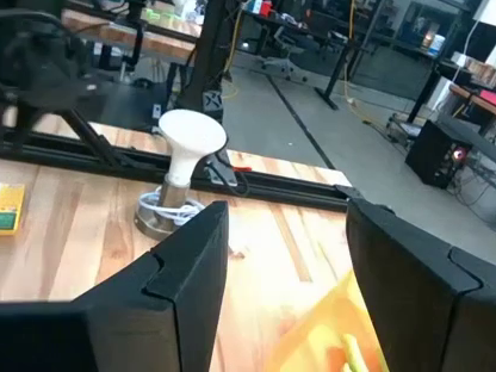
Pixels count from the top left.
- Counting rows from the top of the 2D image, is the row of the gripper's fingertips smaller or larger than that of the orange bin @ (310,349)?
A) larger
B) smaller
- B) smaller
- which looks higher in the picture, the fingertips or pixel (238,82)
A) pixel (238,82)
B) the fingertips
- A) pixel (238,82)
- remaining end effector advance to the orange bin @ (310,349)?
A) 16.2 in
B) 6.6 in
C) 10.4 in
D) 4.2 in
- C) 10.4 in
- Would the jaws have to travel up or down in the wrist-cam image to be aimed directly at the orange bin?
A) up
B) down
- B) down
